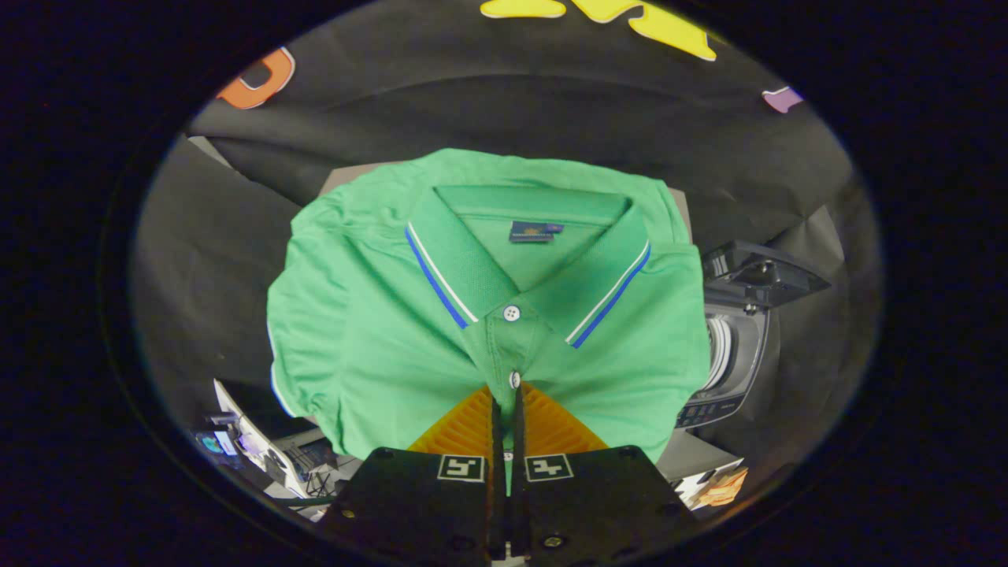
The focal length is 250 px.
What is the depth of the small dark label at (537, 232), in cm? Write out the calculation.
Physical size ≈ 2.9 cm
Edge pixels: (510, 231), (555, 234)
Apparent size = √((555 − 510)² + (234 − 231)²) = 45 px
Distance = focal length × physical size / apparent size = 250 × 2.9 / 45 = 16.1 cm
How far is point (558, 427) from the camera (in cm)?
9.4
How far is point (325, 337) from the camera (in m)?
0.150
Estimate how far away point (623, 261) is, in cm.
14.9
